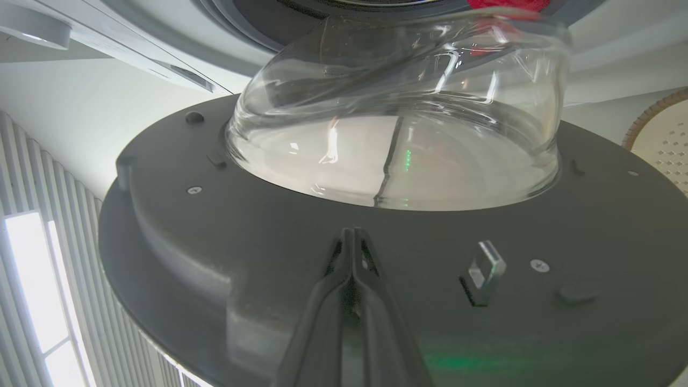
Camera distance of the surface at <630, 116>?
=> about 20.4 inches
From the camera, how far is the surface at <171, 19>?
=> about 8.3 inches
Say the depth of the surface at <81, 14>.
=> about 6.9 inches
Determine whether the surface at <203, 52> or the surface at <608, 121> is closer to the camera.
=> the surface at <203, 52>
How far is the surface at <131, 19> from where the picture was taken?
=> about 7.6 inches
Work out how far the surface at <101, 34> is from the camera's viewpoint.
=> about 8.2 inches
